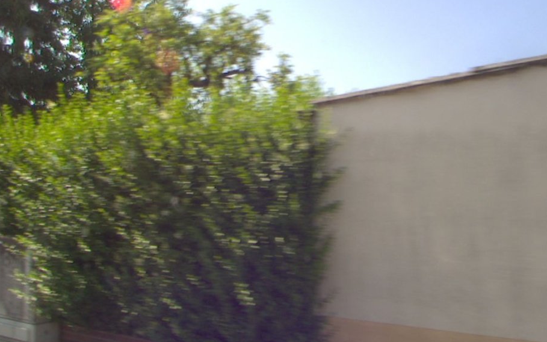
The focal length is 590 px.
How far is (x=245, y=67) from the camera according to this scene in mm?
7745

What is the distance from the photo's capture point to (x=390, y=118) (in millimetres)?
4416

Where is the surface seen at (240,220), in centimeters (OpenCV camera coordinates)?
(-27, 39, 485)

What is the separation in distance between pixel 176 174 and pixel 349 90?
172 cm

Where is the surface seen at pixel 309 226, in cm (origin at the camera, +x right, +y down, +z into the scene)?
(28, 42, 462)

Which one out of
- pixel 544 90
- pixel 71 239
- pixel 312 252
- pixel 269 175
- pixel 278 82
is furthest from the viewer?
pixel 278 82

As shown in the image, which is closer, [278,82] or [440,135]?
[440,135]

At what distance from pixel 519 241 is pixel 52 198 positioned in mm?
4523

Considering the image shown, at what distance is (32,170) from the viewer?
21.2 ft

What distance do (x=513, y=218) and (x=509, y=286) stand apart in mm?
430

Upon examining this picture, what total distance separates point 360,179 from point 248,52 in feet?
7.81

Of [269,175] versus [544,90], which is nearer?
[544,90]

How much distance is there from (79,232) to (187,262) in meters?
1.27

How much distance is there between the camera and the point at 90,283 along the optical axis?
18.8 feet

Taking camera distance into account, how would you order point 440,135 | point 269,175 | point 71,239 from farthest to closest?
point 71,239, point 269,175, point 440,135

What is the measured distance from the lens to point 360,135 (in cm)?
453

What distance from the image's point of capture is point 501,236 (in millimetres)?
3906

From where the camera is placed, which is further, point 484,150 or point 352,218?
point 352,218

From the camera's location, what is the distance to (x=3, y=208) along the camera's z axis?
6725mm

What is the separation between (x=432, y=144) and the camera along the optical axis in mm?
4223

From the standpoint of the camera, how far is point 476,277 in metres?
3.96

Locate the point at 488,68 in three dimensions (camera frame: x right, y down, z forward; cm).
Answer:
(142, -65, 397)

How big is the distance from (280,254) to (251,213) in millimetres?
401
